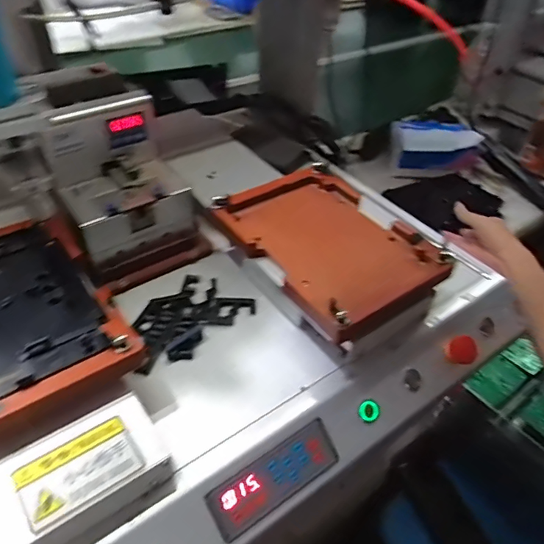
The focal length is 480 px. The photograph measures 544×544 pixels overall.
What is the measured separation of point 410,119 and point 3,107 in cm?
77.9

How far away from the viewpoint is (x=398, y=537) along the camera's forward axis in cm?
74.1

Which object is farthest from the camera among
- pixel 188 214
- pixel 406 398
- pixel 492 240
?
pixel 492 240

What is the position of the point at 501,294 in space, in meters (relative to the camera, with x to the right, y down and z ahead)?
(0.249, 0.024, 0.518)

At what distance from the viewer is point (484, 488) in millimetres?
802

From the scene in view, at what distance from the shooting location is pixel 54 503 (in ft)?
1.055

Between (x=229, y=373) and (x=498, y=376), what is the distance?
50.1cm

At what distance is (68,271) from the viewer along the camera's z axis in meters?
0.449

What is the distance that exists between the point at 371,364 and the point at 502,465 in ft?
1.676

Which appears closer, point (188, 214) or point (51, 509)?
point (51, 509)

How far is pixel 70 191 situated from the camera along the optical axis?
0.505 meters

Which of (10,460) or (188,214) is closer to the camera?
(10,460)

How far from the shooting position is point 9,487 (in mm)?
329

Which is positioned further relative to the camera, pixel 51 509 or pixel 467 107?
pixel 467 107

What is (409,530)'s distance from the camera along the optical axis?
2.469 ft

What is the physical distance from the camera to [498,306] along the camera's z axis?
51.5 centimetres

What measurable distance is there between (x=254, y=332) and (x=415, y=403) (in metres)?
0.170

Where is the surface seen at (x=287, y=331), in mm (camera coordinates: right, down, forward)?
(16, 60, 483)

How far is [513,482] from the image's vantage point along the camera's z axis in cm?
78.8

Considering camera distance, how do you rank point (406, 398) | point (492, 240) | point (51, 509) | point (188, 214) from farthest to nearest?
1. point (492, 240)
2. point (188, 214)
3. point (406, 398)
4. point (51, 509)

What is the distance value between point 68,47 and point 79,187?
32.86 inches

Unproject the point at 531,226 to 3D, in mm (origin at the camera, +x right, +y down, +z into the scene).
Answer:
(475, -84, 874)

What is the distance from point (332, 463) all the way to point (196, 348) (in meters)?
0.160
